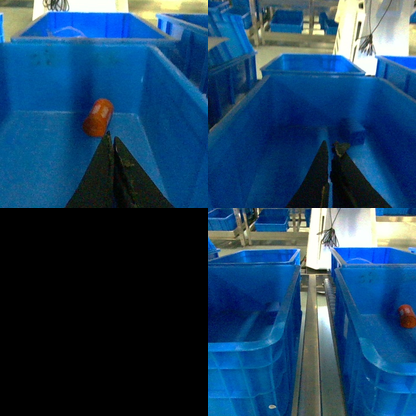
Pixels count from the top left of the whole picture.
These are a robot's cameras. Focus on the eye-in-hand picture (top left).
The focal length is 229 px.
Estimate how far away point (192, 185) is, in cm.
22.9
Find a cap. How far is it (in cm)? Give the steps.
Location: (99, 116)
Edges: (89, 114), (109, 121)
Size in pixels = sqrt((109 - 89)^2 + (121 - 114)^2) = 21 px
Actual size ≈ 3.9 cm
Distance from the camera = focal length * actual size / size in pixels = 229 * 3.9 / 21 = 42.5 cm
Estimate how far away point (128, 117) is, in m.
0.49
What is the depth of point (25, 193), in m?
0.32
